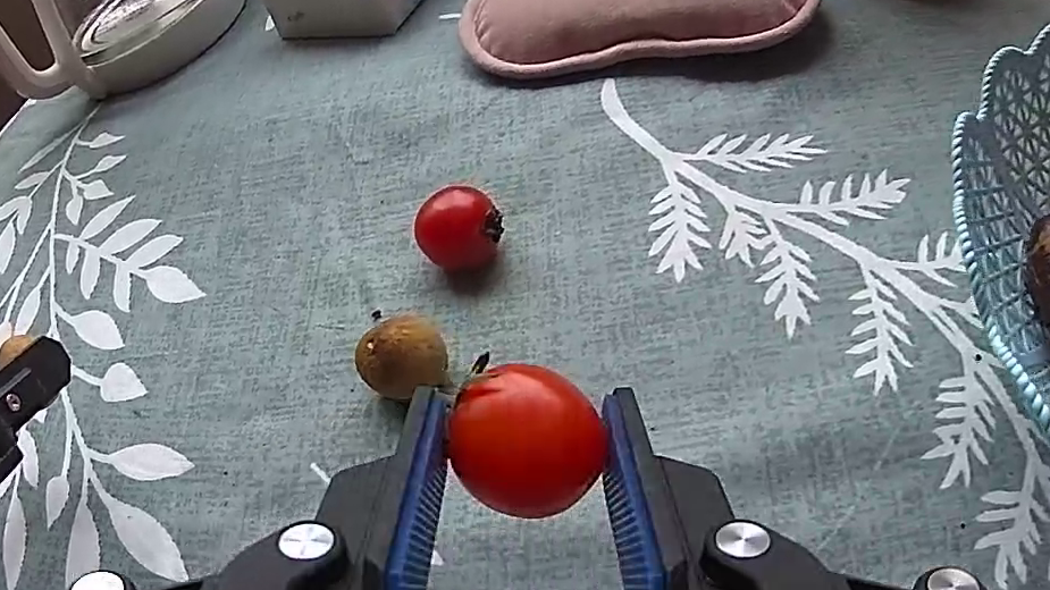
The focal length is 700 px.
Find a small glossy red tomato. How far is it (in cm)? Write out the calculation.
Pixel: (459, 222)
Endpoints: (414, 228), (502, 228)
Size in the image = 502 − 414 = 88 px
Real size ≈ 3.0 cm
Distance from the camera = focal length × real size / size in the image = 700 × 3.0 / 88 = 23.9 cm
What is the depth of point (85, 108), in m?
0.43
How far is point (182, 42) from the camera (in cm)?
42.5
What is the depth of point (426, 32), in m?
0.37
